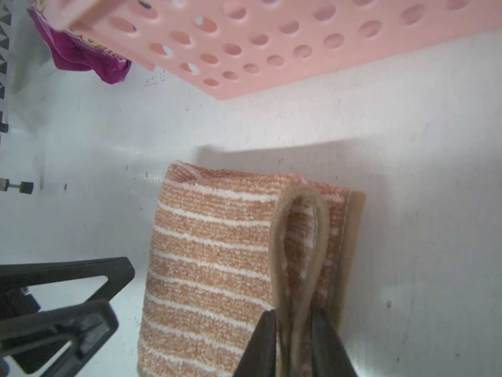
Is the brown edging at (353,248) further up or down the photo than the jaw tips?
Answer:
up
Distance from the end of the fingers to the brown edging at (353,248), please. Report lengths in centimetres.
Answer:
4 cm
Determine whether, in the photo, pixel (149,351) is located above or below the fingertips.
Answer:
below
